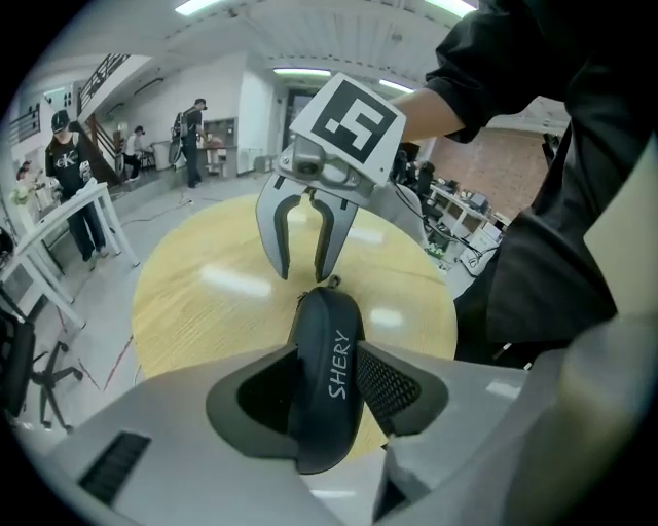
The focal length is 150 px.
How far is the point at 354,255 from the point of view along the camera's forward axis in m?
0.285

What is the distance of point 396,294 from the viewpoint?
232 millimetres

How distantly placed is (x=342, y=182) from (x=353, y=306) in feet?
0.359

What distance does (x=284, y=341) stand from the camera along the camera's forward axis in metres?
0.148

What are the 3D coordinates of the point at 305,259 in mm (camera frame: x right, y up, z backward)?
(-36, 10, -250)

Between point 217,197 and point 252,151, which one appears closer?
point 217,197

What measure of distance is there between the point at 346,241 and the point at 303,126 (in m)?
0.233

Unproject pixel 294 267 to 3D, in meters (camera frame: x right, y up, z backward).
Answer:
(-0.050, -0.003, -0.231)

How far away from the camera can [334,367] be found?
0.340ft

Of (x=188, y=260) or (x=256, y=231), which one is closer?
(x=188, y=260)

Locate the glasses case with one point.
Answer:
(328, 396)

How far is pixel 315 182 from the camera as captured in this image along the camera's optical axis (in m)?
0.135

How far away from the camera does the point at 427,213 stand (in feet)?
7.501

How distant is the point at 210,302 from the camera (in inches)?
6.31

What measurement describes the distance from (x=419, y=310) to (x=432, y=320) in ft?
0.080

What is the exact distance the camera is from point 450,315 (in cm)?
21.6

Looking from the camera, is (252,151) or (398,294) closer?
(398,294)

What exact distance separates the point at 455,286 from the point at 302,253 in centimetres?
196.9
